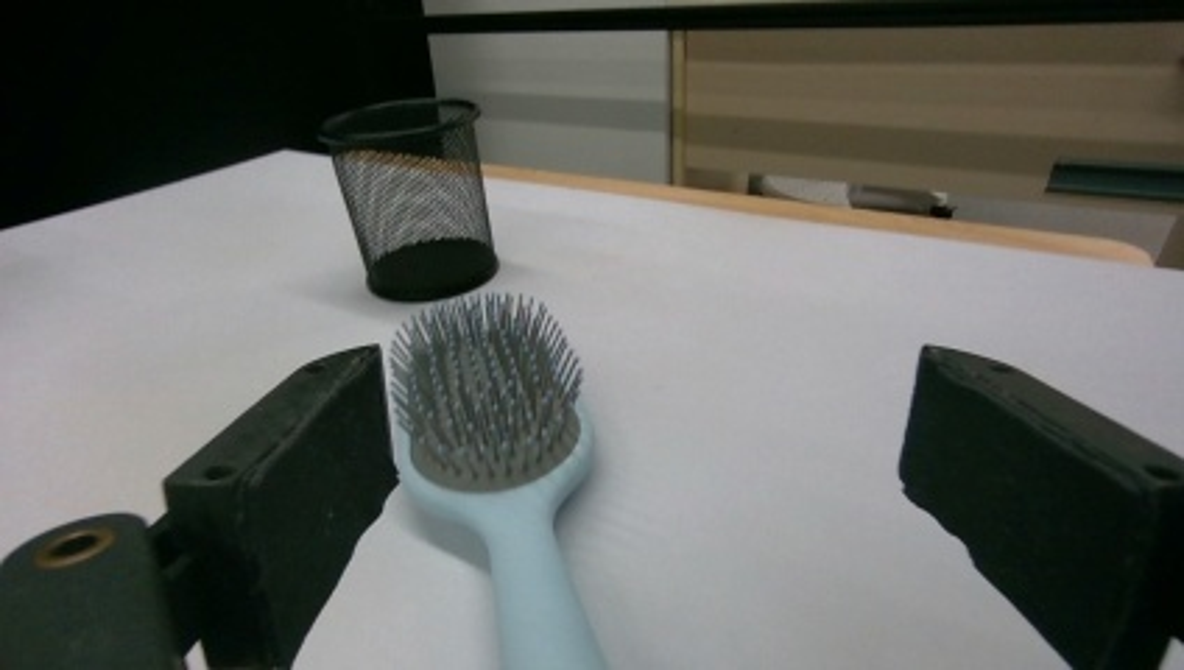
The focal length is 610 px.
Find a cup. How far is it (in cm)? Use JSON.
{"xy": [400, 143], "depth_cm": 30.9}
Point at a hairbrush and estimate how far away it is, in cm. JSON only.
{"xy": [495, 428], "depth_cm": 20.4}
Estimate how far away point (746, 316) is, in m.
0.32
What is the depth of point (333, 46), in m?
1.19
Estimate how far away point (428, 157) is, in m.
0.32
